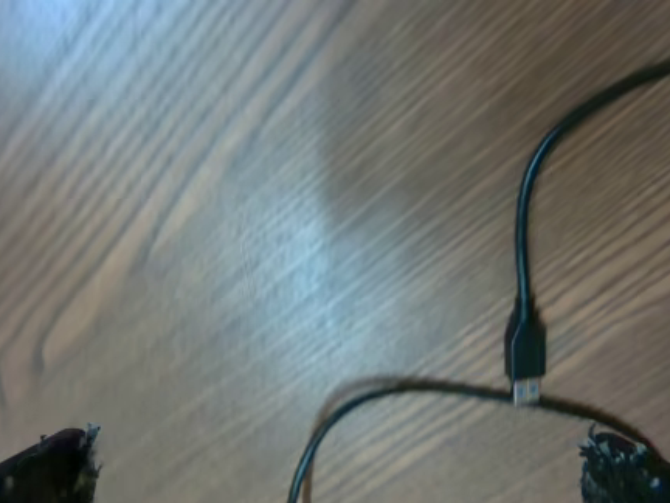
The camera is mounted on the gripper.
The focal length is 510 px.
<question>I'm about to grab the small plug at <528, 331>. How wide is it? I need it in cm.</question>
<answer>Close to 1.7 centimetres.</answer>
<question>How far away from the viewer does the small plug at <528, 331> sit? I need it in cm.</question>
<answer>The camera is 22.0 centimetres from the small plug at <528, 331>.</answer>
